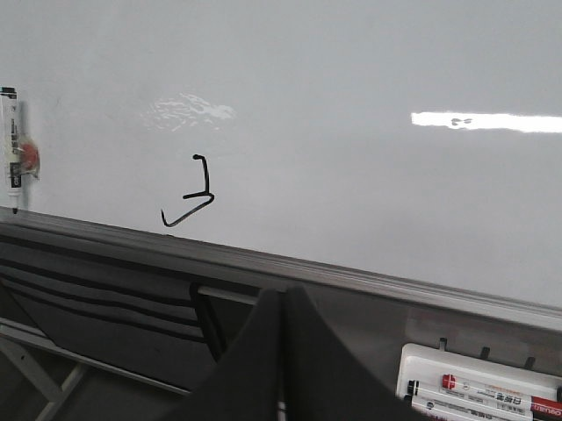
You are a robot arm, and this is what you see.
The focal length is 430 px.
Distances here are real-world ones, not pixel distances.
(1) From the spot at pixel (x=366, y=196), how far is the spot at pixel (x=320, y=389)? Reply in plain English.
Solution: The distance of the spot at pixel (x=366, y=196) from the spot at pixel (x=320, y=389) is about 29.4 cm.
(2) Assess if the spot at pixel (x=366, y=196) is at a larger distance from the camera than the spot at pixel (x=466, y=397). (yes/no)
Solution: no
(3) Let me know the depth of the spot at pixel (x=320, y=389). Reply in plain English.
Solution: The camera is separated from the spot at pixel (x=320, y=389) by 6.9 cm.
